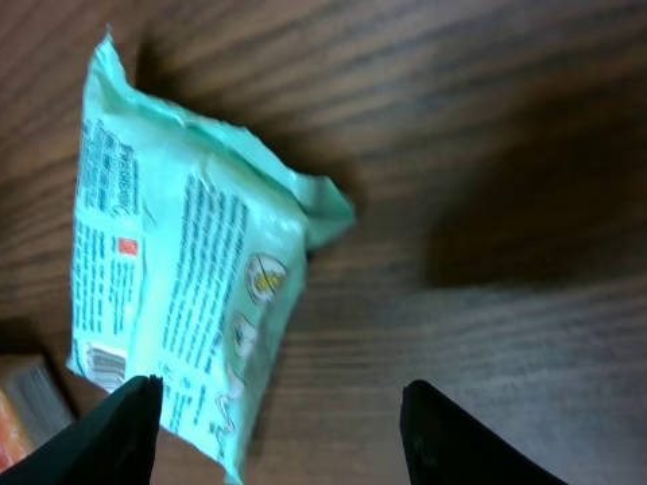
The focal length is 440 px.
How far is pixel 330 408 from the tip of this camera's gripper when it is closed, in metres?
0.054

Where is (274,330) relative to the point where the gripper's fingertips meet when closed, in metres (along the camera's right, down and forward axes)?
(-0.004, -0.011, 0.023)

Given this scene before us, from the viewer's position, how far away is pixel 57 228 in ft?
0.513

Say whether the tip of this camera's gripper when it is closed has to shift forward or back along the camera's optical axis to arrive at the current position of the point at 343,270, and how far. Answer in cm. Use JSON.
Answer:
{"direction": "forward", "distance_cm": 3.0}

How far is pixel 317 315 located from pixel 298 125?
5.6 centimetres

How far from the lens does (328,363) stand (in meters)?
0.138

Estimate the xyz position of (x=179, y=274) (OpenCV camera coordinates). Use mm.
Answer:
(-38, 8, 113)

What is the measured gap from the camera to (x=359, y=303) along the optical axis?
0.127 m

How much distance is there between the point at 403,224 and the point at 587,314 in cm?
4.7

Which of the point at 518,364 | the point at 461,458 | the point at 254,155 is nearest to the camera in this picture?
the point at 461,458

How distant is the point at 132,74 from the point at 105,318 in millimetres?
75

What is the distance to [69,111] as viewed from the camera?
5.34 inches

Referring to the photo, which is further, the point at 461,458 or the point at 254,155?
the point at 254,155

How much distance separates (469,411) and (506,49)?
0.309 feet

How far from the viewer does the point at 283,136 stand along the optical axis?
116 mm

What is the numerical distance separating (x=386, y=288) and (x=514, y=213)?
0.037 metres

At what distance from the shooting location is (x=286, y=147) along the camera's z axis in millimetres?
117

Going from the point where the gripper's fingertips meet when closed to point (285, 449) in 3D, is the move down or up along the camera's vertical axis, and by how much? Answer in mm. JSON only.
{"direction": "down", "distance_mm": 40}

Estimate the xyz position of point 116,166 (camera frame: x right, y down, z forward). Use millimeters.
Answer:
(-51, -19, 104)

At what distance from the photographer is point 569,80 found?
9.3 centimetres

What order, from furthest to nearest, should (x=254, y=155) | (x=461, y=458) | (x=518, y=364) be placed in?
1. (x=518, y=364)
2. (x=254, y=155)
3. (x=461, y=458)

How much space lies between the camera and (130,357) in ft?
0.445

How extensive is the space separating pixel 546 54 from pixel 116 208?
0.346ft

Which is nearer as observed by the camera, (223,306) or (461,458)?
(461,458)

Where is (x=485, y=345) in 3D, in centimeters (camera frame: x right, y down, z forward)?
(4.2, 2.7, 11.9)

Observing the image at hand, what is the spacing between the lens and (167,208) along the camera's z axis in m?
0.104

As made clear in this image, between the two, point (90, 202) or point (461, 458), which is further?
point (90, 202)
